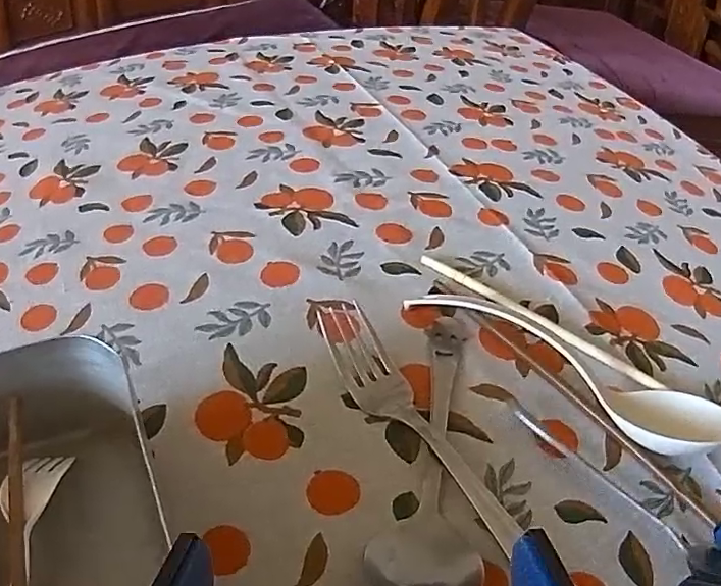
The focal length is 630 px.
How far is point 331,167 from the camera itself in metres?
0.43

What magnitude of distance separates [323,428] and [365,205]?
177mm

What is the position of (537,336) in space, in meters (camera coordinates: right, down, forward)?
(0.091, 0.021, 0.313)

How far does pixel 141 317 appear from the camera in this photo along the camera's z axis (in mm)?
306

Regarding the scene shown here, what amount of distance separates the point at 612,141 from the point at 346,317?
0.34 m

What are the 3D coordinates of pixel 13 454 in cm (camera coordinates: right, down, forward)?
(-13.1, 5.6, 20.4)

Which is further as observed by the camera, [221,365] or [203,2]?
[203,2]

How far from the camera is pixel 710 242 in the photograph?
408 millimetres

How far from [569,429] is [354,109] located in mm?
342

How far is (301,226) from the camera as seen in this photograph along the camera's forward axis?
0.37 metres

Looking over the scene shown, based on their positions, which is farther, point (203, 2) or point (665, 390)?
point (203, 2)

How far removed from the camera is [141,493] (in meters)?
0.23

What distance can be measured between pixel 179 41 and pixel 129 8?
0.798 feet

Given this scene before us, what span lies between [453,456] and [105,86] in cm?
49.7

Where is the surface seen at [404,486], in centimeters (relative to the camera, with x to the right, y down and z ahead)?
(1.8, 7.7, 24.0)

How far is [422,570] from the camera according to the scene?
204 mm

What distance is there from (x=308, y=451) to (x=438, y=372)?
0.07 meters

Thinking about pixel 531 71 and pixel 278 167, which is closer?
pixel 278 167

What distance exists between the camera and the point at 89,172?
1.379 ft

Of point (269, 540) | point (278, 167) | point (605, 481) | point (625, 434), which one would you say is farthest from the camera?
point (278, 167)

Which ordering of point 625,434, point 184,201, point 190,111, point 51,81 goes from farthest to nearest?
point 51,81 > point 190,111 > point 184,201 > point 625,434

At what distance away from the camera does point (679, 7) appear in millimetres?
1265

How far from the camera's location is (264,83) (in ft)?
1.82
